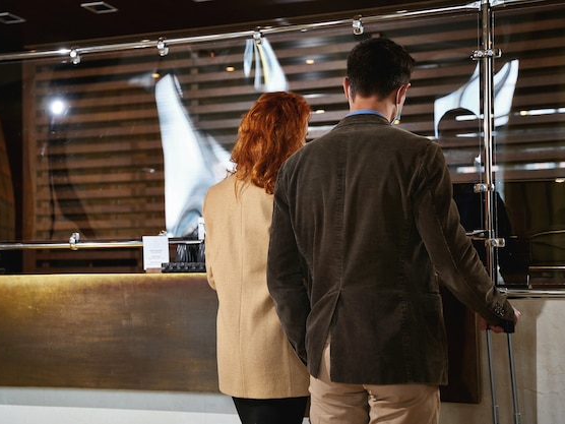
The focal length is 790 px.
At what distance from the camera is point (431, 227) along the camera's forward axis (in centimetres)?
185

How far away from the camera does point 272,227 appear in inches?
83.8

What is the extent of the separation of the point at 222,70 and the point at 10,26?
2.27 meters

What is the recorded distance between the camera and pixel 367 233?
1888mm

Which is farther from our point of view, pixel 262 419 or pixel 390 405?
pixel 262 419

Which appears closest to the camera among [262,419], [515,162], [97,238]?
[262,419]

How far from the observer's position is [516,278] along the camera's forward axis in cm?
307

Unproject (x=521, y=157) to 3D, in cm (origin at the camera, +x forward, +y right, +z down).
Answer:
(315, 95, -22)

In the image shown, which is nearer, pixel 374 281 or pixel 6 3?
pixel 374 281

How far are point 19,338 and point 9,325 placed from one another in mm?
74

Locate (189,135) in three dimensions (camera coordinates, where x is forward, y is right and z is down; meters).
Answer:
(3.98, -0.47, -0.38)

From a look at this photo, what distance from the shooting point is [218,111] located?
3.96 metres

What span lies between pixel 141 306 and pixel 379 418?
164 cm

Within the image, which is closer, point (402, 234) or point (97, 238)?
point (402, 234)

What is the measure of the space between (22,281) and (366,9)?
2634mm

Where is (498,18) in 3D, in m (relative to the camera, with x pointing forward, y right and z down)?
(3.16, 0.86, -0.77)

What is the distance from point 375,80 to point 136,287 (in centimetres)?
170

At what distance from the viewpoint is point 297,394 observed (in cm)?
230

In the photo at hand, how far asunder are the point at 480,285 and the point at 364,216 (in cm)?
33

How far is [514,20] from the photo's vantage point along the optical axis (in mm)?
3153

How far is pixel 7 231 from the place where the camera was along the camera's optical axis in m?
3.96

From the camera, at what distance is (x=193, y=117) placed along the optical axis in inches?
157

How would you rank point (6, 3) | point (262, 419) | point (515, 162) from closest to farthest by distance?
point (262, 419), point (515, 162), point (6, 3)
